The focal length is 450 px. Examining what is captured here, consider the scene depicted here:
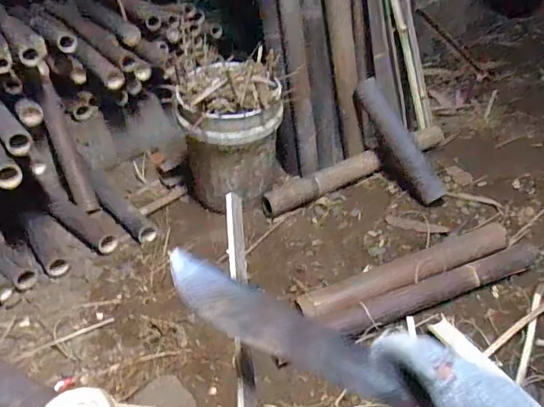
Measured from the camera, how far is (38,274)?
1233 millimetres

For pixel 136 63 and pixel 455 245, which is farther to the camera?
pixel 136 63

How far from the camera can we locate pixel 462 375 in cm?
31.2

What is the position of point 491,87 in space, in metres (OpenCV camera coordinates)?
(0.933, -0.494, 1.908)

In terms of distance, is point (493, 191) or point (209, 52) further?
point (209, 52)

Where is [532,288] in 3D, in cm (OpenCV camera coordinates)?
(62.2, 20.3, 107.3)

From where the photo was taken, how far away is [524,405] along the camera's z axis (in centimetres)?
30.9

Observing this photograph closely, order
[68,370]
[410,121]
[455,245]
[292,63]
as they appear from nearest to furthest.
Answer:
[68,370] → [455,245] → [292,63] → [410,121]

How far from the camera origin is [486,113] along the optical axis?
6.172 feet

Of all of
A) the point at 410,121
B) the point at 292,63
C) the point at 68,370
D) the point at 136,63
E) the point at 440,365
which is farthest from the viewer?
the point at 410,121

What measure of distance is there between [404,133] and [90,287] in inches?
43.35

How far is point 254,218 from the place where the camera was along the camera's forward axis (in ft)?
4.586

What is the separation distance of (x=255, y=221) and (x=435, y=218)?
0.533 metres

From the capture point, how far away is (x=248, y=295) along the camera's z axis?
0.308 meters

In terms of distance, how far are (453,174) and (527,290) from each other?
0.479m

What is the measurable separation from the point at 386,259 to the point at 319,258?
182mm

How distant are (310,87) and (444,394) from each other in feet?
3.929

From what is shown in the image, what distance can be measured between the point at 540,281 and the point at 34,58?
1582 mm

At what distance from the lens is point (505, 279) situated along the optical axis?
1.091 meters

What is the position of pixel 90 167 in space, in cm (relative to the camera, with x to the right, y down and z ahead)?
(-67.9, -13.3, 168.2)

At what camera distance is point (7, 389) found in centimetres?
44.4

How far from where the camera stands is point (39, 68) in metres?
1.444
